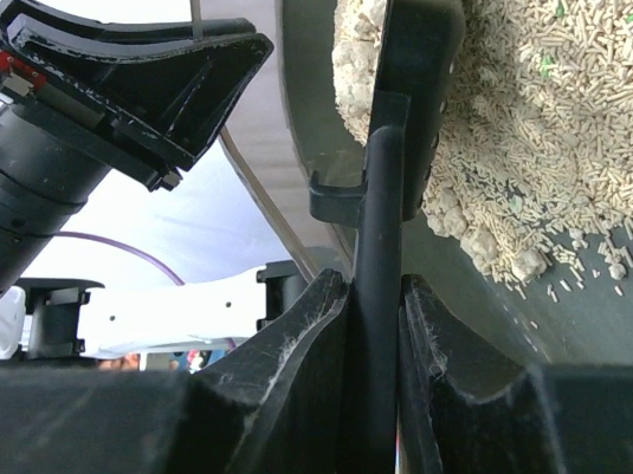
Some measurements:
> Length of the straight line joining point (x=51, y=203) and point (x=14, y=201) (meters)?
roughly 0.015 m
> Is it point (x=44, y=345) or point (x=118, y=64) that's closer to the camera?
I'd say point (x=118, y=64).
> Range to point (x=51, y=203) (meters)?
It's roughly 0.276 m from the lens.
> Work out whether point (x=4, y=461) or point (x=14, y=201) is the more distant one.
I think point (x=14, y=201).
> Distance of point (x=553, y=310) from the lens (meters)?
Estimated at 0.275 m.
> From the camera, how far is point (x=96, y=354) (meters)?
It's roughly 0.537 m from the lens.
> I need the actual distance from point (x=118, y=64) to point (x=4, y=461), not the on-screen one. Measure in meters.
approx 0.255 m
